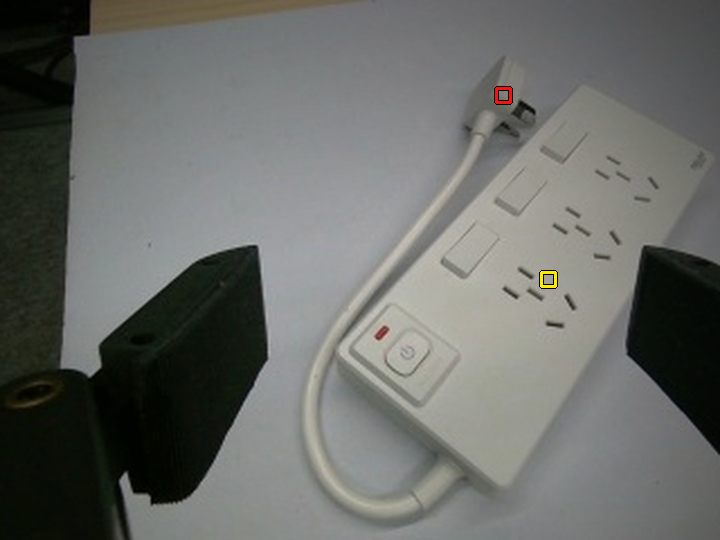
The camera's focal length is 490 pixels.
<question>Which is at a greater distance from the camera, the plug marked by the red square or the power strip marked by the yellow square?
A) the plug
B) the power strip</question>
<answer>A</answer>
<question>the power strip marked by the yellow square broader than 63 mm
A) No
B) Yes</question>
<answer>B</answer>
